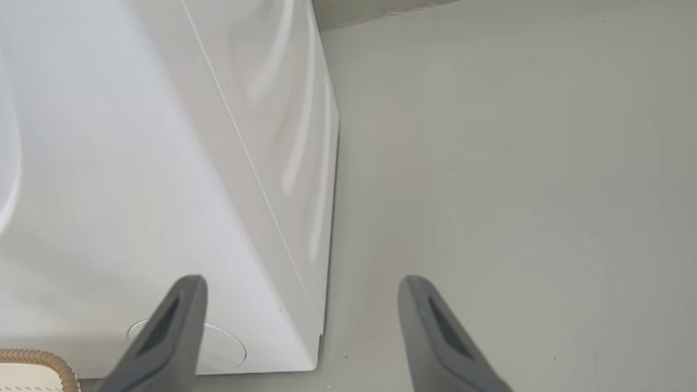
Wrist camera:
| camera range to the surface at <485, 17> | 35 in |
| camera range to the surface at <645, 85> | 26 in |
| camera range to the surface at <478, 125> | 27 in |
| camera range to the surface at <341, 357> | 19 in |
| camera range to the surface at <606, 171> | 23 in |
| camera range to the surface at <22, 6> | 8 in |
